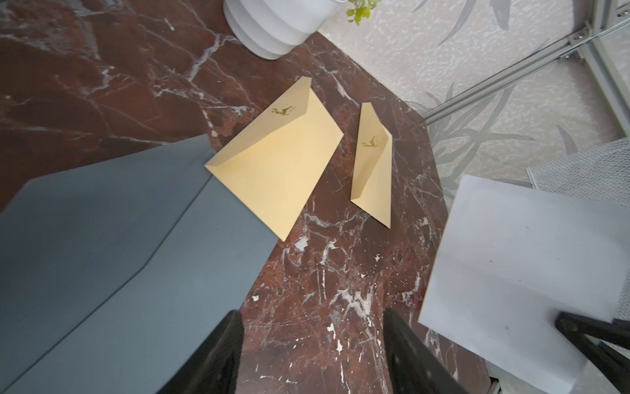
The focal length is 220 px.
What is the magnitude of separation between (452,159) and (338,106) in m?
0.512

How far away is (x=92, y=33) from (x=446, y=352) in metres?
0.656

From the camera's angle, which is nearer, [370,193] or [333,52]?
[370,193]

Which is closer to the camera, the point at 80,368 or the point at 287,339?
the point at 80,368

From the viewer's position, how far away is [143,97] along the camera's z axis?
0.629ft

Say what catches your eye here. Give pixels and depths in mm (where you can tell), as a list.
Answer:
- bigger yellow envelope (280, 170): 271 mm
- grey envelope (119, 256): 155 mm
- small yellow envelope (373, 170)

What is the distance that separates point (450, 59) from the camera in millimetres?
568

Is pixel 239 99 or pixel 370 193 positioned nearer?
pixel 239 99

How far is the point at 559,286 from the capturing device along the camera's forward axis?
0.627 feet

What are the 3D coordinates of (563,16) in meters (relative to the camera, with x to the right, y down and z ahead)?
(0.555, -0.373, 0.490)

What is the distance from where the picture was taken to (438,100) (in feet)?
2.339

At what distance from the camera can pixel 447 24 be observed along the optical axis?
47.8 cm

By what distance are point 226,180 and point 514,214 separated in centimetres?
28.7

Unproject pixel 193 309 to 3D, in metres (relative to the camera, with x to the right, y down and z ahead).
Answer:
(-0.096, 0.085, 0.176)

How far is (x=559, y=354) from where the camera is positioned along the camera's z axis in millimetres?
192

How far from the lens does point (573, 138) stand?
0.529 meters

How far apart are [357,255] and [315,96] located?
24.4cm

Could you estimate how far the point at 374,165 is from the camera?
36.5 centimetres
